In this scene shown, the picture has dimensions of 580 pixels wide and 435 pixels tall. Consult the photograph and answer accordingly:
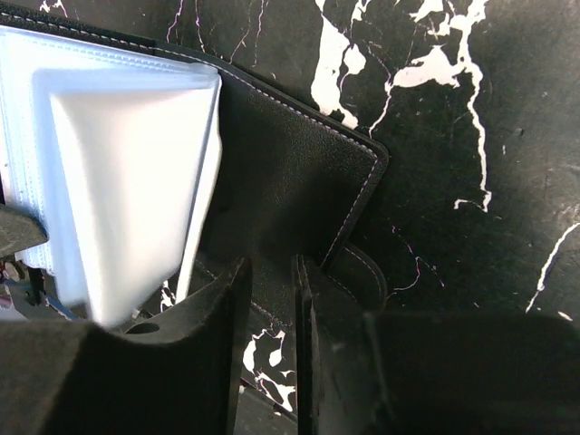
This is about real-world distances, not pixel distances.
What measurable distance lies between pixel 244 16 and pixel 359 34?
0.044 meters

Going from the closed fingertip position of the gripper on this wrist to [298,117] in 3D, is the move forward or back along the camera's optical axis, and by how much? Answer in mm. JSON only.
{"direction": "back", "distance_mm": 20}

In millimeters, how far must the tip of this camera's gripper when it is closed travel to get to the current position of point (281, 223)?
16

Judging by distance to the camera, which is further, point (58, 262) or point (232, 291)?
point (58, 262)

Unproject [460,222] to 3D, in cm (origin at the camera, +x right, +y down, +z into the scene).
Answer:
(5.7, 0.1, 11.9)

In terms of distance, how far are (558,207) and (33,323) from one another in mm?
126

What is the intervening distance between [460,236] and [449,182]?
0.020 metres

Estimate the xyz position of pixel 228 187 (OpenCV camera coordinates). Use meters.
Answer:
(-0.027, -0.015, 0.157)

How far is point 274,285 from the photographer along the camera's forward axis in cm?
17.0

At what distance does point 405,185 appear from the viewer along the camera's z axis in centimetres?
12.3

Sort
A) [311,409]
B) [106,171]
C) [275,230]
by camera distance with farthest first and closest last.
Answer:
1. [275,230]
2. [106,171]
3. [311,409]

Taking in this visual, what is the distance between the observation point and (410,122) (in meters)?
0.115

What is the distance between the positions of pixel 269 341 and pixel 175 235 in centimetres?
8.1

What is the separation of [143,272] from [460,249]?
121 mm

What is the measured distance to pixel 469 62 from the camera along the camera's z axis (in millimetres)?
101

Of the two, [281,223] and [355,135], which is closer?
[355,135]

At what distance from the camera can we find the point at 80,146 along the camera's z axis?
0.339 ft

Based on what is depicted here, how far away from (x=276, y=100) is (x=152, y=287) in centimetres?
9.6

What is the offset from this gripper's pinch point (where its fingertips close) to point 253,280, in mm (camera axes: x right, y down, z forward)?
(-10, 13, 28)

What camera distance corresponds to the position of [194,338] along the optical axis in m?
0.061

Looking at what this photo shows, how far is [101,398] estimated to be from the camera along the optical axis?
1.37 inches

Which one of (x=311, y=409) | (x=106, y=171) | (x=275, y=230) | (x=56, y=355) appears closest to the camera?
(x=56, y=355)

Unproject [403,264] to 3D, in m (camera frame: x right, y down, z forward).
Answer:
(0.043, 0.016, 0.135)

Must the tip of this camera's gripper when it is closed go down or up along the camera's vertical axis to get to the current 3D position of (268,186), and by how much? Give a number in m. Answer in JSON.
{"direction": "up", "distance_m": 0.031}

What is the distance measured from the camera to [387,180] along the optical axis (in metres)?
0.126

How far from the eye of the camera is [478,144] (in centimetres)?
10.8
